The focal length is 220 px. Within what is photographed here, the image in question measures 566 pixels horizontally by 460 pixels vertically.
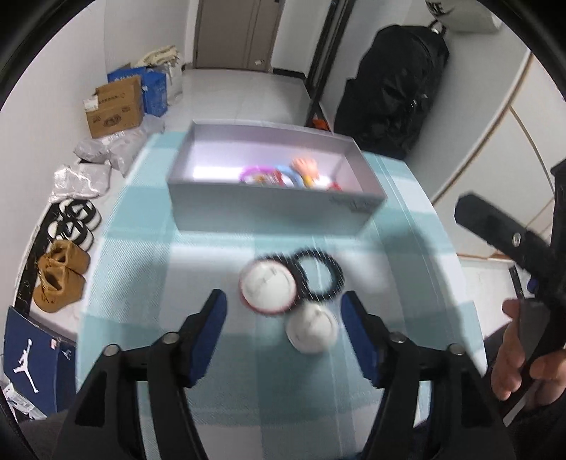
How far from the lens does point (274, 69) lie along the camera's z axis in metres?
1.79

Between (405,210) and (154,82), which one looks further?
(154,82)

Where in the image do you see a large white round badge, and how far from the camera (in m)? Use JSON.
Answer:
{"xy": [269, 285], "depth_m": 0.162}

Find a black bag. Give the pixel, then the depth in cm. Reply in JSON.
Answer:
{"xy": [393, 96], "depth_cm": 35.6}

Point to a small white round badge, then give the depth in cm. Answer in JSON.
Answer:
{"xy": [311, 329], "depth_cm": 15.9}

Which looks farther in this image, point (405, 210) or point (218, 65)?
point (218, 65)

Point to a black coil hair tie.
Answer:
[320,274]

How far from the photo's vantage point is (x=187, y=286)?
15.9 cm

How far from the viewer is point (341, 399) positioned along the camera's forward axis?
0.13 metres

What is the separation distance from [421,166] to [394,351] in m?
0.55

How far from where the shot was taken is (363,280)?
0.642ft

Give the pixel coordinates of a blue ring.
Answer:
(294, 177)

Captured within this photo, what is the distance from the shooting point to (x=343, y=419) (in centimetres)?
12.0

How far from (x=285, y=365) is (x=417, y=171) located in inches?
21.69

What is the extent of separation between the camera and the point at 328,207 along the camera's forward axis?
0.18 meters

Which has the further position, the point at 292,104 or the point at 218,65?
the point at 218,65

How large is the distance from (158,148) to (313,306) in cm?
27.0

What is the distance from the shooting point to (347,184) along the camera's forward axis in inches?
9.42

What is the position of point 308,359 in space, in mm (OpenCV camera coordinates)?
(20, 89, 146)

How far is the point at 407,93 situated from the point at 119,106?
103.2 cm

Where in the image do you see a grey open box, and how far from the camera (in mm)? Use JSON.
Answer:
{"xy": [276, 209], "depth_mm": 172}

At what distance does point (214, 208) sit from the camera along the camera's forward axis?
163 mm

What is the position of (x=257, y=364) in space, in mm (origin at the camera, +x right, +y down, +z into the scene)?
(-18, 88, 138)
